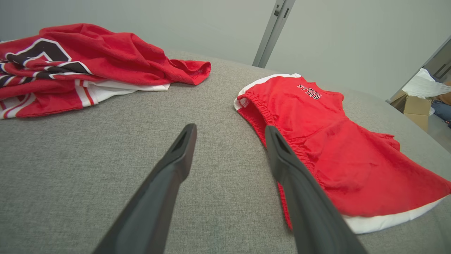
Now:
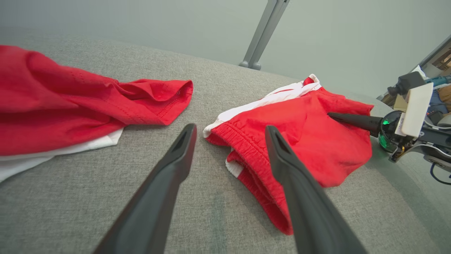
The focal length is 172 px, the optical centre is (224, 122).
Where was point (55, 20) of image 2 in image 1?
hidden
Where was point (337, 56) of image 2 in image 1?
[336, 63]
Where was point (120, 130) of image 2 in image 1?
[169, 84]
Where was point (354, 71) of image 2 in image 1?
[355, 76]
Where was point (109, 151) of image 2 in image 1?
[163, 93]
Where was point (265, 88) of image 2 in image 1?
[264, 75]
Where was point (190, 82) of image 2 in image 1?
[208, 63]
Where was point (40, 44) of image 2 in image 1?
hidden
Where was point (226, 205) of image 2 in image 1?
[230, 125]
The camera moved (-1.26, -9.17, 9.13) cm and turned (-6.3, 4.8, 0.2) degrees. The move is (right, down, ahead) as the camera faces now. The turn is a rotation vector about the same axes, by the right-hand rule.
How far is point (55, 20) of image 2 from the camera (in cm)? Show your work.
In image 1: hidden, so can't triangulate
Depth ≈ 37.1 cm
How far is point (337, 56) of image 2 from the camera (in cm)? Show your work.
In image 1: (336, 63)
Lens distortion: small
Corrected for the turn = (336, 63) rotated by (6.3, -4.8, -0.2) degrees = (321, 44)
Disparity in x = 321 - 337 = -16 px
Pixels from centre = 321 - 224 = 97 px
Depth = (focal length × move right - pixels from centre × move ahead) / disparity = (172 × (-1.26) - 97 × 9.13) / (-16) = (-216.72 - 885.61) / (-16) = -1102.33 / (-16) = 68.9 cm
